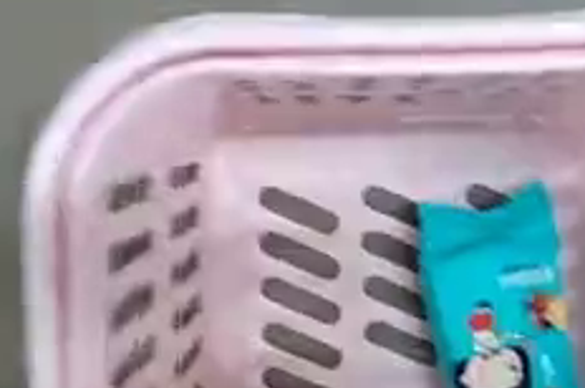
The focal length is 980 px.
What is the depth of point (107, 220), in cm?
26.0
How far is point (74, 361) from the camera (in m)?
0.244
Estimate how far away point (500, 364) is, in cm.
36.4
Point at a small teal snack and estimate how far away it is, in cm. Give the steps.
Position in the image: (490, 263)
Endpoints: (445, 375), (571, 349)
Apparent size = √((571 − 445)² + (375 − 349)²) = 129 px
Actual size ≈ 4.8 cm
Distance = focal length × actual size / apparent size = 980 × 4.8 / 129 = 36.5 cm
